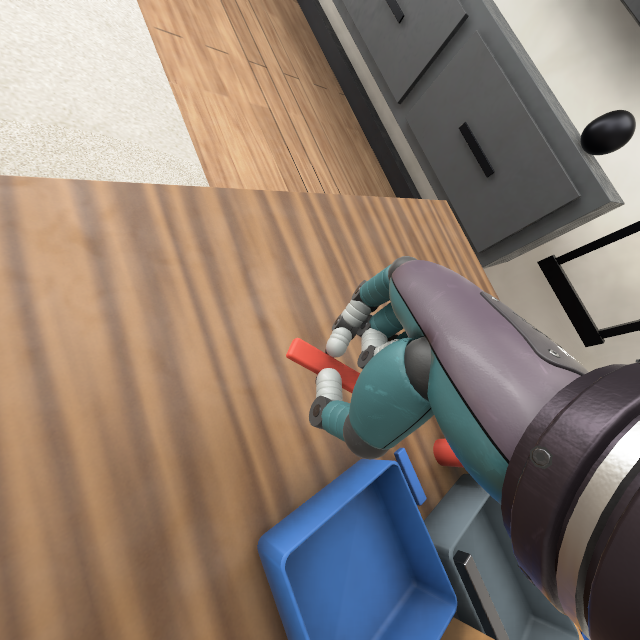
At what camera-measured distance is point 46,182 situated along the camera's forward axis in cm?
23.7

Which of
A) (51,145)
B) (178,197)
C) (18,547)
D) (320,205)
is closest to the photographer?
(18,547)

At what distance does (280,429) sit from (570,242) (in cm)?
190.7

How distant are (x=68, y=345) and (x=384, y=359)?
0.234m

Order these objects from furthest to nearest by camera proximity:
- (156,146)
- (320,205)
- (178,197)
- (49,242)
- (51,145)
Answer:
(156,146) → (51,145) → (320,205) → (178,197) → (49,242)

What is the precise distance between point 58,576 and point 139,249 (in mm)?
235

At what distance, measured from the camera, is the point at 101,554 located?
18.0 cm

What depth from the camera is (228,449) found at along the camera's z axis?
0.781ft

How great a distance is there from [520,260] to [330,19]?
8.072 ft

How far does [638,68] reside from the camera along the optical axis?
1.202 metres

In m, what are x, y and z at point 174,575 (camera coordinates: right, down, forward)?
(-0.100, 0.176, 0.194)

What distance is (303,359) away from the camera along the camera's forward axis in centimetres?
17.6

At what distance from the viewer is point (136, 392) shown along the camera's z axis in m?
0.219

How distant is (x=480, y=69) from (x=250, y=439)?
1.460 m

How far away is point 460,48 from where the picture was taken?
109.6 cm

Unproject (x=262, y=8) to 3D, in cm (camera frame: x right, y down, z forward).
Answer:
(-42.3, -229.0, 206.8)

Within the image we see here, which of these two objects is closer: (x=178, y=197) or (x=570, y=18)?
(x=178, y=197)

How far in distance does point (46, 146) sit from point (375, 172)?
1822mm

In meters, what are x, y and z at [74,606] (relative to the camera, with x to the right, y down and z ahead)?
(-0.146, 0.170, 0.167)

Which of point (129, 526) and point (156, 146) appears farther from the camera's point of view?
point (156, 146)

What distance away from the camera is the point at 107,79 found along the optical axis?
3.832 ft

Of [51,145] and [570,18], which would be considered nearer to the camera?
[51,145]

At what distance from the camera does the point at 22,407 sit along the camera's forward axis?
0.184 meters
